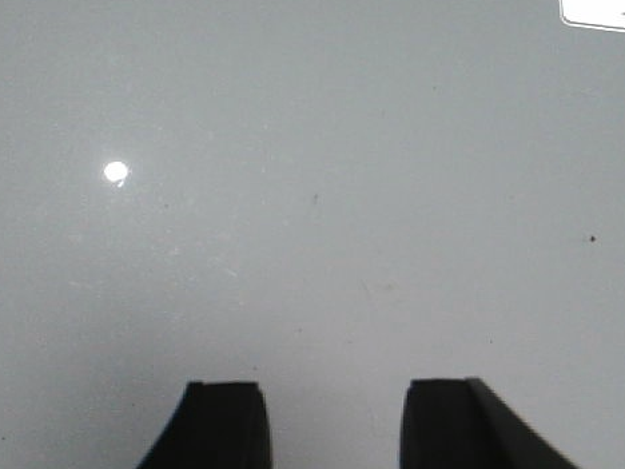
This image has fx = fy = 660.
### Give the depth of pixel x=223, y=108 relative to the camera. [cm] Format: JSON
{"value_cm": 37.3}

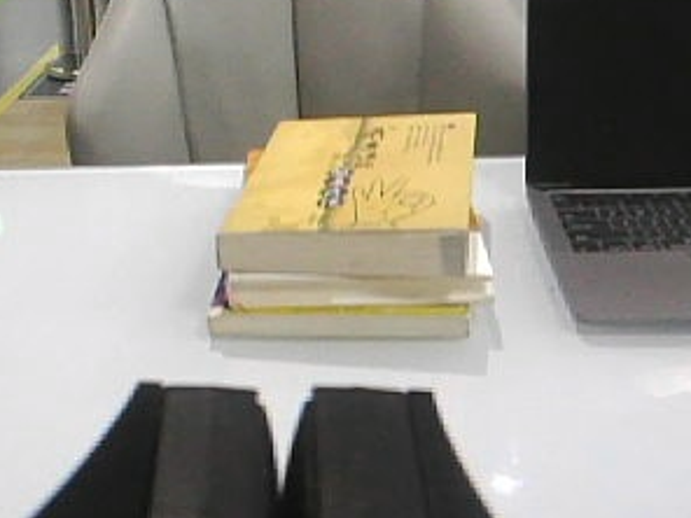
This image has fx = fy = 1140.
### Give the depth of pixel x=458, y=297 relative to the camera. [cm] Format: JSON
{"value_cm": 66.6}

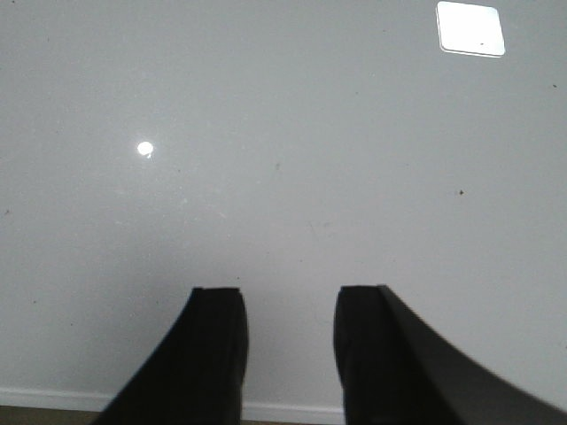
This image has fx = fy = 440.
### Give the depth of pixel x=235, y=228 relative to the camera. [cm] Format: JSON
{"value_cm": 32.5}

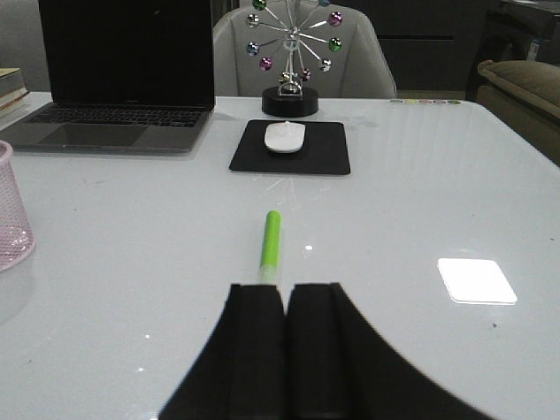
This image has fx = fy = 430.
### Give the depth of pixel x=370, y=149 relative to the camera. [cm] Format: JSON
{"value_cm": 64.5}

